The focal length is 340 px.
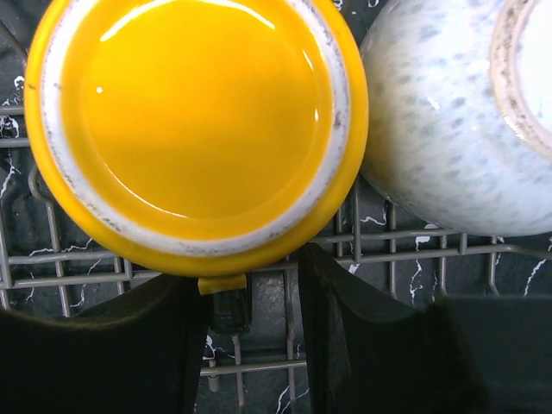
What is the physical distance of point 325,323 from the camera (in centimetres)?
9.6

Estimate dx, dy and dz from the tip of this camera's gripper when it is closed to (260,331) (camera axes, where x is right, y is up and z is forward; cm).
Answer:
(-0.1, -5.1, 3.9)

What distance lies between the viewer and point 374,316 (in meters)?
0.065

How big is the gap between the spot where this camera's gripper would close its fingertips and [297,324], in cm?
6.5

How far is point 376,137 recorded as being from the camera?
10.6 cm

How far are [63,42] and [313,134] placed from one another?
0.201 feet

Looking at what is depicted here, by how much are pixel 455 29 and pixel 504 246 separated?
0.472 feet

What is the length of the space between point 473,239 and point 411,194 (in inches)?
4.17

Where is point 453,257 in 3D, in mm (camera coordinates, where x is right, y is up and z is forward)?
(99, -26, 189)

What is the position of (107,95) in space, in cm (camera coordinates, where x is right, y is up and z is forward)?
(-4.0, 2.7, 8.0)

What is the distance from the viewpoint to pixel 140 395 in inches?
2.71

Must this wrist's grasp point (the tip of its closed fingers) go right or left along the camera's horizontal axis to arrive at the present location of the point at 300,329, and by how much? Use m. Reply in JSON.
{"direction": "right", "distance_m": 0.022}

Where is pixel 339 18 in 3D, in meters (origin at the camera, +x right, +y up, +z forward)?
(0.016, 0.048, 0.084)

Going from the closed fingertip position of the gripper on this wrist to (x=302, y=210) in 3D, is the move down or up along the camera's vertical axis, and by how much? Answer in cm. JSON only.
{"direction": "up", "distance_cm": 1.7}

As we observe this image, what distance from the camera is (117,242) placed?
0.268 feet

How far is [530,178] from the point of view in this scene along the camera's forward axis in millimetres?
88

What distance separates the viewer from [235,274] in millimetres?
95

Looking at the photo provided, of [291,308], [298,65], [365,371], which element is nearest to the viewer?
[365,371]

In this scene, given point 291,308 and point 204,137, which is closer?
point 204,137

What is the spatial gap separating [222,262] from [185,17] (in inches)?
2.37

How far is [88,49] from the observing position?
0.079 metres

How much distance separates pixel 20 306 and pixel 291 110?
182mm

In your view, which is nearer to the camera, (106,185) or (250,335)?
(106,185)

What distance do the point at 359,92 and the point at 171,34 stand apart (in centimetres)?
4.8

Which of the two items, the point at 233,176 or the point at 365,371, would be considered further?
the point at 233,176

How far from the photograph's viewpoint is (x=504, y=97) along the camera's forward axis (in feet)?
0.269

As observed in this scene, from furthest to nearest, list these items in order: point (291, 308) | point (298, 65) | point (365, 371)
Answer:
point (291, 308) > point (298, 65) > point (365, 371)
